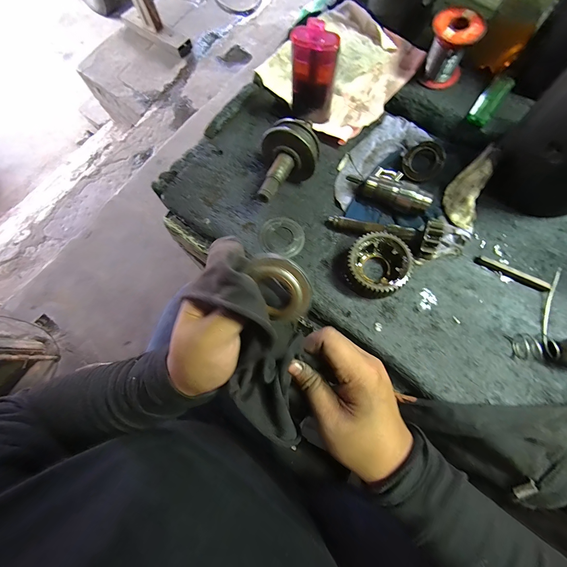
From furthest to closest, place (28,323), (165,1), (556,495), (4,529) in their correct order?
(165,1), (28,323), (556,495), (4,529)

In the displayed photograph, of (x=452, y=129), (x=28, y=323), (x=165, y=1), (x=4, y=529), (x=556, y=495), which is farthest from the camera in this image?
(x=165, y=1)

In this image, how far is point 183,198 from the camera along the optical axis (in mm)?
315

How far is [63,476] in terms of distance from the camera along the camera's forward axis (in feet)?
0.60

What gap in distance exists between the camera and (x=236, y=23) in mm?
1868

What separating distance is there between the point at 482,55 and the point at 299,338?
1.335ft

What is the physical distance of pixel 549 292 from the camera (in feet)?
0.89

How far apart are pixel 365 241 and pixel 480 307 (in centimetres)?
13.7

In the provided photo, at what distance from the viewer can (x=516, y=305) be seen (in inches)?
10.88

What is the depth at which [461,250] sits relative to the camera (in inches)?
11.46

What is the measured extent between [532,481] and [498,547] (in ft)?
0.37

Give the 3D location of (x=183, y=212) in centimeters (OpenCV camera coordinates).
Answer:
(-11.6, -8.3, 31.7)

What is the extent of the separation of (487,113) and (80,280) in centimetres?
152.6

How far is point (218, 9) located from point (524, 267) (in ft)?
8.84

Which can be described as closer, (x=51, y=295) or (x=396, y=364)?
(x=396, y=364)

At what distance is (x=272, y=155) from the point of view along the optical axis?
29.6 centimetres

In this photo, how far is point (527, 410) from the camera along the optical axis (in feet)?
0.81

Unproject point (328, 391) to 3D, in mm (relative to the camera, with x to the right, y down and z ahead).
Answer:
(34, 81, 203)

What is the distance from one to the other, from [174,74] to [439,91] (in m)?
2.06

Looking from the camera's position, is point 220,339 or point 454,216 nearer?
point 220,339

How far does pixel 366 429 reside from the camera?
7.09 inches

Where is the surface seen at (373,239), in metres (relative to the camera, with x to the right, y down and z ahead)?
(0.092, -0.045, 0.276)
